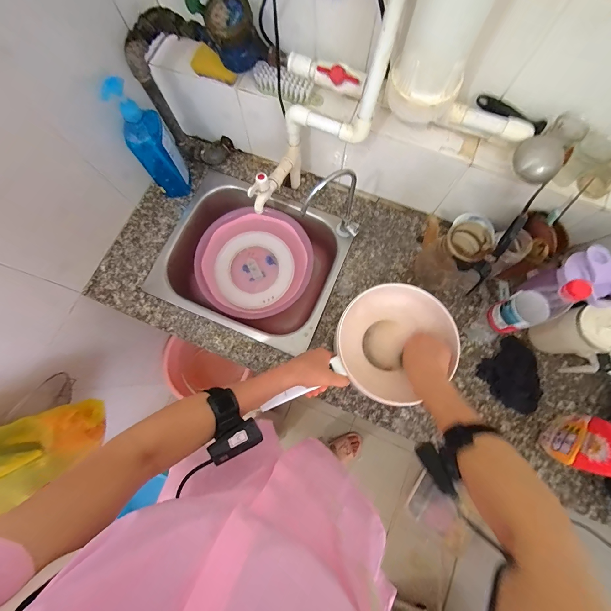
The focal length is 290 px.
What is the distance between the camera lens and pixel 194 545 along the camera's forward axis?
187mm

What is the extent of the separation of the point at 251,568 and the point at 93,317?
2.496 feet

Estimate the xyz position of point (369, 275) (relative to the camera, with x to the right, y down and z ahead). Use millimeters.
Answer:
(153, -73, 689)

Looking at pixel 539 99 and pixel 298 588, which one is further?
pixel 539 99

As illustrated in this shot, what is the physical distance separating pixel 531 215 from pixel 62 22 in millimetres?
938

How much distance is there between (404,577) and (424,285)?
1151 millimetres

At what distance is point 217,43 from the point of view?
1.689 feet

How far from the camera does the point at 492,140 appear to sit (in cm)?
56.1

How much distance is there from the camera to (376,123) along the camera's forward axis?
0.587 metres

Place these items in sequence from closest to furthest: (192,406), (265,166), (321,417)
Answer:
(192,406) < (265,166) < (321,417)

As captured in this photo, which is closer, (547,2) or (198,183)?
(547,2)

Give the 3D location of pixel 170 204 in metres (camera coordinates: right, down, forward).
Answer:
(-0.353, -0.262, 0.745)

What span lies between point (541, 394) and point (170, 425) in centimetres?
72.2

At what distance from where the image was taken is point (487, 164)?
56.5 centimetres

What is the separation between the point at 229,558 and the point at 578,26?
0.731 m

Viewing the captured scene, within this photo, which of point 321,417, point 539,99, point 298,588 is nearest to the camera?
point 298,588

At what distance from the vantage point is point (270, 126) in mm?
710

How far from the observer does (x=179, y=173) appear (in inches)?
27.35

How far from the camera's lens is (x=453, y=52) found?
0.386 m

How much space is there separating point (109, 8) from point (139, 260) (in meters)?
0.485

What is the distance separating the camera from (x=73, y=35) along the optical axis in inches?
20.27

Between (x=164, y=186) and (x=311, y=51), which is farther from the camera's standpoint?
(x=164, y=186)

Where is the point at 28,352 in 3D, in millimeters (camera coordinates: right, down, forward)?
(-606, 104, 627)
